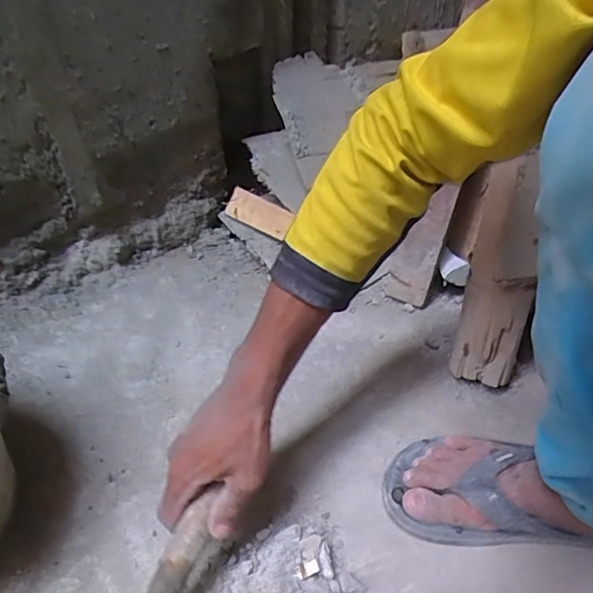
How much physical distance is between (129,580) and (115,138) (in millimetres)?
518

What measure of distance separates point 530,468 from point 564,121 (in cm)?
35.3

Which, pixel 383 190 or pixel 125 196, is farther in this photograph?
pixel 125 196

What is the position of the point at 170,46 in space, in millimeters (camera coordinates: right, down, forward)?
(-152, -302, 649)

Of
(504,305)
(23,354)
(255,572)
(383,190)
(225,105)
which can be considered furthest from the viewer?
(225,105)

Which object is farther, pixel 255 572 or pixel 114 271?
pixel 114 271

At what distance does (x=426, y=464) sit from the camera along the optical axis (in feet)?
1.653

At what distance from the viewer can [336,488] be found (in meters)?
0.519

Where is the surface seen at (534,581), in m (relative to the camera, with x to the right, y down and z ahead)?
(0.223, 0.267, 0.442)

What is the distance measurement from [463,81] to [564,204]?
108mm

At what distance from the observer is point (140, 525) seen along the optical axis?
19.40 inches

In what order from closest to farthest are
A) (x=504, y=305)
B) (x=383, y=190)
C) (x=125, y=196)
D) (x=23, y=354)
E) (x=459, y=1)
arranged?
(x=383, y=190), (x=504, y=305), (x=23, y=354), (x=125, y=196), (x=459, y=1)

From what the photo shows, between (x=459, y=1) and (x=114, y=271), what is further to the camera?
(x=459, y=1)

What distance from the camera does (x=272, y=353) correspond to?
15.29 inches

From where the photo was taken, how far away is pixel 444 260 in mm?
697

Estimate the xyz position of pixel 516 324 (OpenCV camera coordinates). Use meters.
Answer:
(0.241, 0.031, 0.538)

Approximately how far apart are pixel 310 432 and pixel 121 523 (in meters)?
0.215

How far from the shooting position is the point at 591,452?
353 millimetres

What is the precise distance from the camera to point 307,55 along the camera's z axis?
0.824 meters

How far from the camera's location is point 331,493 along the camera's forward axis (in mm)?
514

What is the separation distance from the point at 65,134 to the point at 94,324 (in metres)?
0.239

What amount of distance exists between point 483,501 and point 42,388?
1.686 feet

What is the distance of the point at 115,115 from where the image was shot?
26.19 inches
